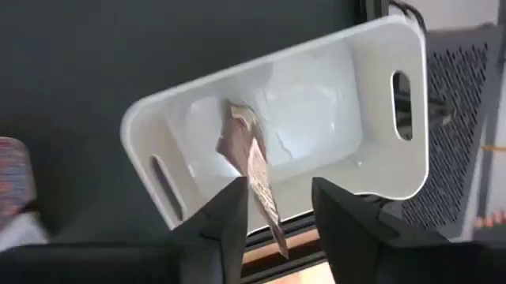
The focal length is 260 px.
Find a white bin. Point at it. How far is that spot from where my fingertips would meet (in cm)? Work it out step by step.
Where the fingertips would meet: pixel (278, 187), depth: about 10.9 cm
White bin: pixel (371, 177), depth: about 23.2 cm
Forward = object depth - fingertip depth = 23.2 - 10.9 = 12.3 cm
Right of the fingertips: about 9.7 cm
Down from the fingertips: about 1.3 cm
Total distance = sqrt(forward^2 + right^2 + down^2) = sqrt(12.3^2 + 9.7^2 + 1.3^2) = 15.7 cm
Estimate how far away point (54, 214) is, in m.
0.249
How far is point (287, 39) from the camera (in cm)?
22.3
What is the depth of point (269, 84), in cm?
23.4
